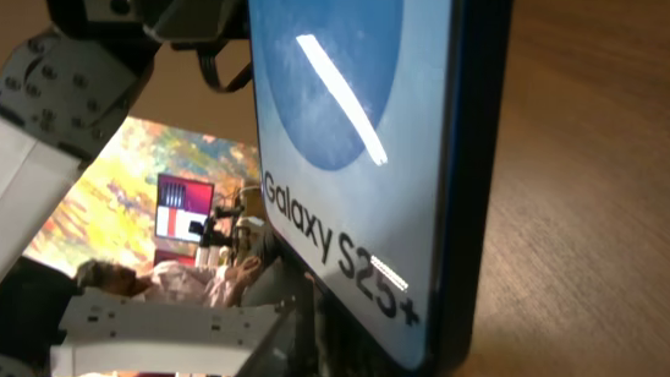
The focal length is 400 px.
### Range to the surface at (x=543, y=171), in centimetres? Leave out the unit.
33.7

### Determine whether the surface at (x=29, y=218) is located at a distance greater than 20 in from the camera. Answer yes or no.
no

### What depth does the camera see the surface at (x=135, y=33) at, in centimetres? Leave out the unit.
13.4

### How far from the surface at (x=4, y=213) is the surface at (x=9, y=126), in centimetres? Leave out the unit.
6.4

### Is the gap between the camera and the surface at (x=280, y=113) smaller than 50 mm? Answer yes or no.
no

